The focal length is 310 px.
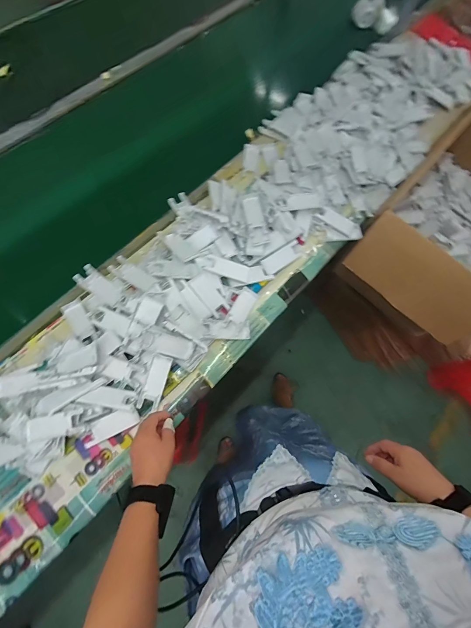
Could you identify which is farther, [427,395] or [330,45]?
[427,395]

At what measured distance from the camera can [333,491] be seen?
0.347 metres

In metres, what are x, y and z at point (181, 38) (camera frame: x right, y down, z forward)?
(-0.161, -0.814, 0.903)

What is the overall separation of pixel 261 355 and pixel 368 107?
938 millimetres

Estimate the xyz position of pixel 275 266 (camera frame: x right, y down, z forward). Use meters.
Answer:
(0.090, -0.107, 0.681)

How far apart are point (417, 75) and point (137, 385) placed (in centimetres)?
112.5

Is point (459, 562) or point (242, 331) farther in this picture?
point (242, 331)

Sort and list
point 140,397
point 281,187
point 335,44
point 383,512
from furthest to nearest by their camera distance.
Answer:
point 335,44, point 281,187, point 140,397, point 383,512

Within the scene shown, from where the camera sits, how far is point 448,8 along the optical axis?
1.033 metres

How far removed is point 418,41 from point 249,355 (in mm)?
1186

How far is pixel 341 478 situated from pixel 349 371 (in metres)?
0.986

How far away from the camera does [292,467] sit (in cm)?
44.5

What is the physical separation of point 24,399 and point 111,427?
0.162 metres

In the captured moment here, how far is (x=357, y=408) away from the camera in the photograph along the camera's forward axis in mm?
1314

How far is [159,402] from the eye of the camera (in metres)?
0.579

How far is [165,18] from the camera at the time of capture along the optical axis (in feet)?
3.502

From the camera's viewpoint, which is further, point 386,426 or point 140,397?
point 386,426

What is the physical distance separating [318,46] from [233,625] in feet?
5.119

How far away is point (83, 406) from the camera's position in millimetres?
531

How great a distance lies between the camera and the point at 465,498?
40.4 centimetres

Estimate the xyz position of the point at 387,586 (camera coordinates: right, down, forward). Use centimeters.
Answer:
(9.8, 17.5, 19.6)

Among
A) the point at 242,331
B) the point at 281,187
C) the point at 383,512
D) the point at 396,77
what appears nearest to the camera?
the point at 383,512

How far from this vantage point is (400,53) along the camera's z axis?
35.67 inches
